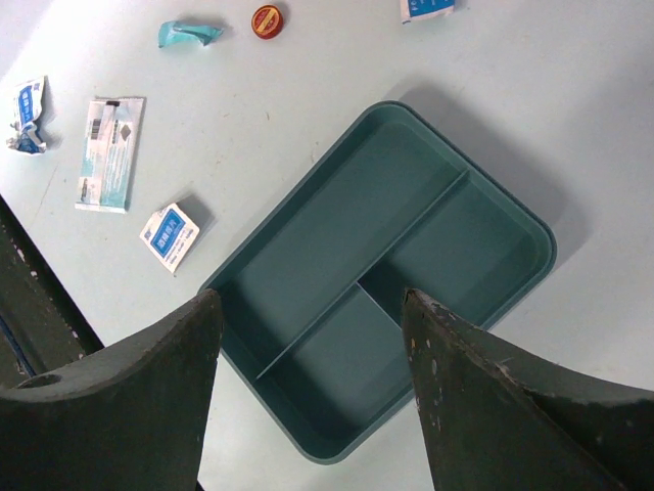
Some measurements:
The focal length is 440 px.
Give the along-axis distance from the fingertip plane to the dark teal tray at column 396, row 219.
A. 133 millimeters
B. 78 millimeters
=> A.
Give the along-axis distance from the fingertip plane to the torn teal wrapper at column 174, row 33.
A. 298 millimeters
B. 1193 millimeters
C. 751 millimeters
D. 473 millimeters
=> A.
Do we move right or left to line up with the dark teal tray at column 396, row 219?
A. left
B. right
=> B.
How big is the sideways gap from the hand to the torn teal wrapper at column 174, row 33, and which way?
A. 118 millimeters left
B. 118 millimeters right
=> A.
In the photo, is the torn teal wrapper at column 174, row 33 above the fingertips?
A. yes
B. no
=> A.
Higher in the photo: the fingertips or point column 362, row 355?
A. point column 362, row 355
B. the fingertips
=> B.
